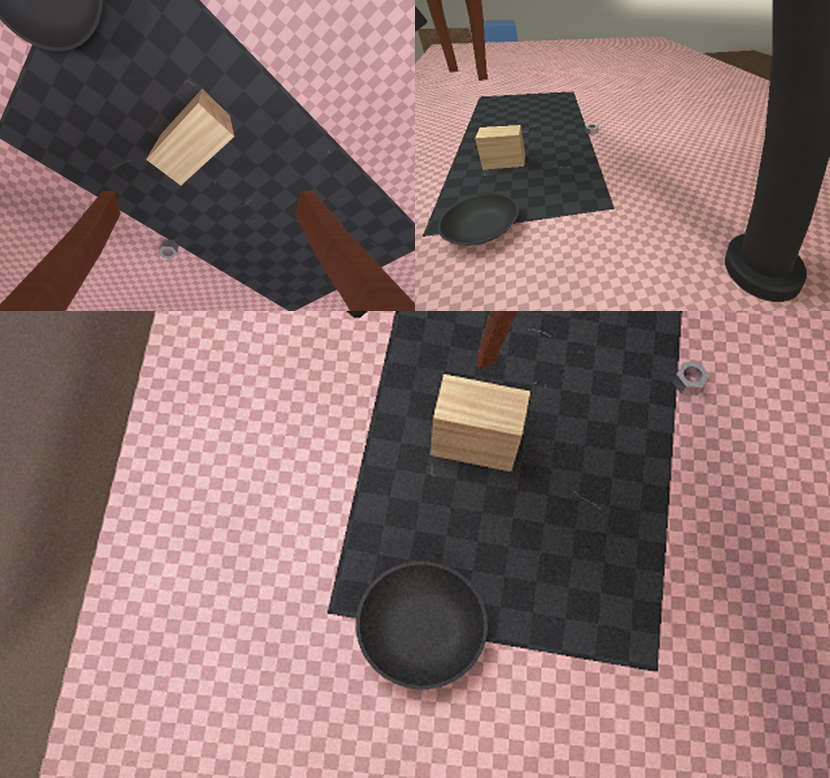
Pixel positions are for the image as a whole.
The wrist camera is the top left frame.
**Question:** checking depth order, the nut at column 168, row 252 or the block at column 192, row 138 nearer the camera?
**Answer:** The block, I think.

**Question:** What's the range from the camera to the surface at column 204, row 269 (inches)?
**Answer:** Maybe 14.5 inches.

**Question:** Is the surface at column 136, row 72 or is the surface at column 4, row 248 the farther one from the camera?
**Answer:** The more distant is the surface at column 4, row 248.

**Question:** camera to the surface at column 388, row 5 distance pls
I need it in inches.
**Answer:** I'd estimate 7.6 inches.

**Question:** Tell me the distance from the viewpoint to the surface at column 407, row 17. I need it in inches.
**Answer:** It's 7.8 inches away.

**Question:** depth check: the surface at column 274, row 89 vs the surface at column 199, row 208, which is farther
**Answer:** The surface at column 199, row 208 is more distant.

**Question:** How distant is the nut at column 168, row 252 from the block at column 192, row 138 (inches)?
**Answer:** The distance is about 9.1 inches.

